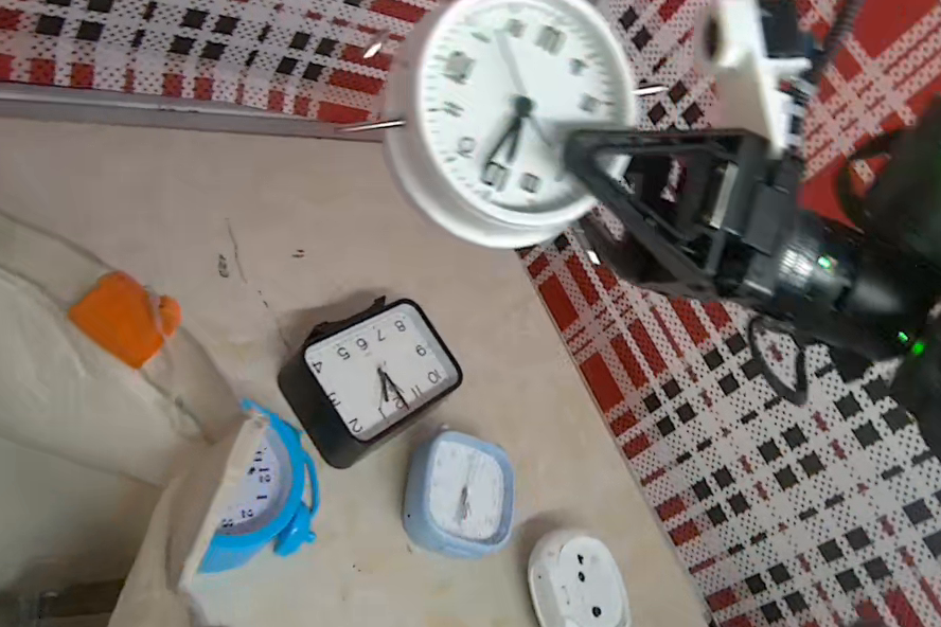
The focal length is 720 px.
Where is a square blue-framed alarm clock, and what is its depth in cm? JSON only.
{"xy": [464, 478], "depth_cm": 61.9}
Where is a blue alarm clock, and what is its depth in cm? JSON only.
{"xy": [266, 518], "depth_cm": 49.8}
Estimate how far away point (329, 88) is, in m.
0.834
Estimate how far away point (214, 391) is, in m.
0.319
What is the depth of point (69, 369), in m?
0.320
